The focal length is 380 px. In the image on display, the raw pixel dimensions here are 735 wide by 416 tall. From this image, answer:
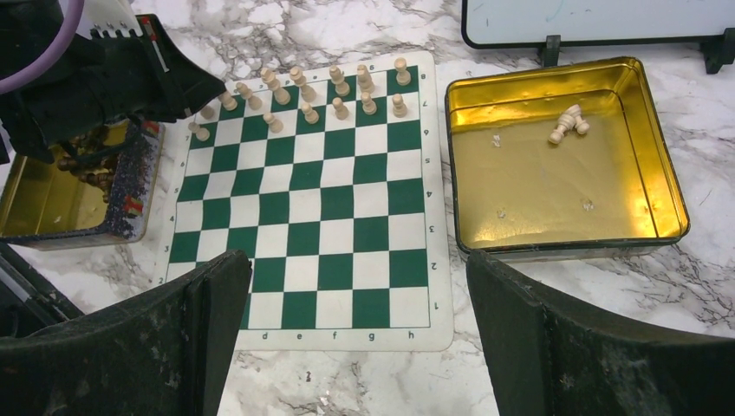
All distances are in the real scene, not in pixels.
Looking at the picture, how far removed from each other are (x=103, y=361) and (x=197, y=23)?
0.618 metres

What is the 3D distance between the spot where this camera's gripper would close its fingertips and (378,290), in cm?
22.5

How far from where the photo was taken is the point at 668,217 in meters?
0.303

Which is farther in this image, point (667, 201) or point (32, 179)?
point (32, 179)

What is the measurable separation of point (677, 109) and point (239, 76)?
19.68 inches

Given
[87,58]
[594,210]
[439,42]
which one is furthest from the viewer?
[439,42]

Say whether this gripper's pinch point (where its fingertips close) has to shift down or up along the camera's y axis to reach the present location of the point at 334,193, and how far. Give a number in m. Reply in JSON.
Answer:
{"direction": "up", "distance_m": 0.037}

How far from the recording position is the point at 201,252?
0.426 meters

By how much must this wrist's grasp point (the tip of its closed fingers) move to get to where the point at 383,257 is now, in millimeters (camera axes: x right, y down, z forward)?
(19, 28, 226)

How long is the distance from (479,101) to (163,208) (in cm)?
38.9

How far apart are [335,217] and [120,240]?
0.867 feet

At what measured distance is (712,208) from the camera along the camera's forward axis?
0.323 metres

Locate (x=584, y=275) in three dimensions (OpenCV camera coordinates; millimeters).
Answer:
(190, 57, 330)

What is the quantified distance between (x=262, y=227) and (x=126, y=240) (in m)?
0.173

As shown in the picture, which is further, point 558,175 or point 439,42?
point 439,42

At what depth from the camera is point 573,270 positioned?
1.091 feet

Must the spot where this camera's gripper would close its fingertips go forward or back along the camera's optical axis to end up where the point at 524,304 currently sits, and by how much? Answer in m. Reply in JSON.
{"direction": "back", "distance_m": 0.056}

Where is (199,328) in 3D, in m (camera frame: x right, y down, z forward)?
(-0.048, 0.033, 0.106)

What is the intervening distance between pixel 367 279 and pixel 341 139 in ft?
0.539

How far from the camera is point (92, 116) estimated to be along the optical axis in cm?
31.8

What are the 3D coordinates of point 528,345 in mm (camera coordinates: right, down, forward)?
(39, 33, 91)

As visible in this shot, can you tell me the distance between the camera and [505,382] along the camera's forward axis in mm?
108

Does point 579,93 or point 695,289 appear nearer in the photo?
point 695,289

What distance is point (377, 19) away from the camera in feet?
1.579

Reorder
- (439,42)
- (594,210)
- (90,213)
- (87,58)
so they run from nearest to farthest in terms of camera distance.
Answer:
(87,58) < (594,210) < (439,42) < (90,213)

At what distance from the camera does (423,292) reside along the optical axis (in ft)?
1.167

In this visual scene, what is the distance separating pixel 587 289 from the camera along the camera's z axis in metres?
0.325
